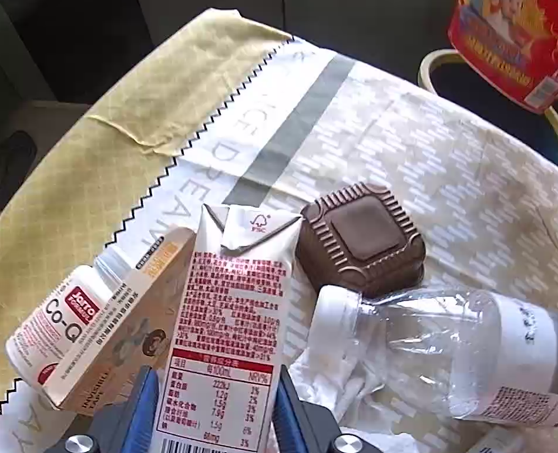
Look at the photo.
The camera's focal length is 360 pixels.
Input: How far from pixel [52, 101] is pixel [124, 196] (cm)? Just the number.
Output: 150.5
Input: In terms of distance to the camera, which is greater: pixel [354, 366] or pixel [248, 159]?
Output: pixel [248, 159]
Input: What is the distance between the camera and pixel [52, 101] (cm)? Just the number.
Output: 132.0
